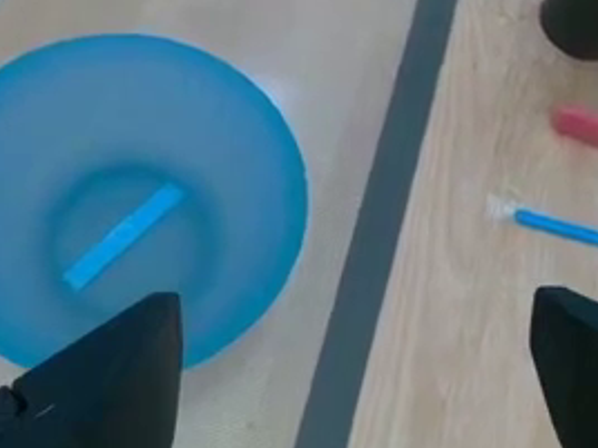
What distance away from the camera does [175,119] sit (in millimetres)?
381

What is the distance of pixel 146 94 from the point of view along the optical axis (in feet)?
1.218

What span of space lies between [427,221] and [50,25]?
25.2 cm

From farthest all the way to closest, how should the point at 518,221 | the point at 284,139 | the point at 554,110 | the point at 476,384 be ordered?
the point at 554,110 > the point at 518,221 > the point at 476,384 > the point at 284,139

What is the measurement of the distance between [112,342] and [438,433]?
320mm

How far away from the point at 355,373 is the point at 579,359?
0.294 meters

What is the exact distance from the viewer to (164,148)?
39.1 centimetres

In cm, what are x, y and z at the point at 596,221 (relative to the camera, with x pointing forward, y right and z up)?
(43.8, 17.9, 0.2)

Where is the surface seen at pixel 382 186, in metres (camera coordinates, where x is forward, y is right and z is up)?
(0.423, 0.049, 0.023)

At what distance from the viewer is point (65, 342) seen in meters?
0.347

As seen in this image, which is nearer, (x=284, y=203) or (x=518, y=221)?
(x=284, y=203)

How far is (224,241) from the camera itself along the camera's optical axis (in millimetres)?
386

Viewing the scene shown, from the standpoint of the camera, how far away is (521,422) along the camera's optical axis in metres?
0.387

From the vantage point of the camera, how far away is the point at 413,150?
0.435 metres

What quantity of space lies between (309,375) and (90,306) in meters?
0.117

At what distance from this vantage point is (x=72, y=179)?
0.387 m

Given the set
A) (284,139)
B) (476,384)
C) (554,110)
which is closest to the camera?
(284,139)

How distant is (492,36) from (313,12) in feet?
0.395

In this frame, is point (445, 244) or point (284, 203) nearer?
point (284, 203)

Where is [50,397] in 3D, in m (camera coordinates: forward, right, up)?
(0.072, -0.025, -0.017)

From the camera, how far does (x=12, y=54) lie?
1.359ft

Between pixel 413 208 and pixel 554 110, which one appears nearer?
pixel 413 208

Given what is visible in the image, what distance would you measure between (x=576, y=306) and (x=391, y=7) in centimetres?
40.4
